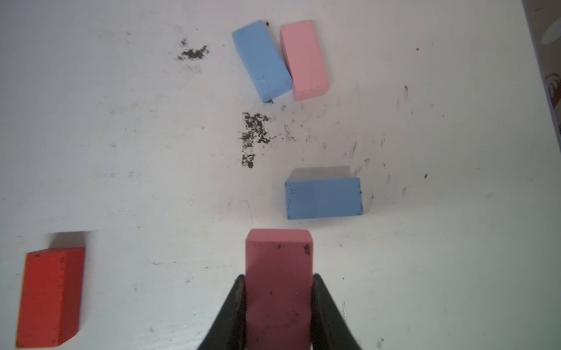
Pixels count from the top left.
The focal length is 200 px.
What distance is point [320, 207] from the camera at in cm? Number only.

15.5

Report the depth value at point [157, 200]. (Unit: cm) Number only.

16.5

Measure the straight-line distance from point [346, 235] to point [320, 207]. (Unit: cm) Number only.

3.6

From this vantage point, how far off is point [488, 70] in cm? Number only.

18.9

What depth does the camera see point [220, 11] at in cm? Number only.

18.9

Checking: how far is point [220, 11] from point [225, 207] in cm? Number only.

17.4

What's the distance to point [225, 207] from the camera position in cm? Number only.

16.6

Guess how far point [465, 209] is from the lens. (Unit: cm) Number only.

17.2

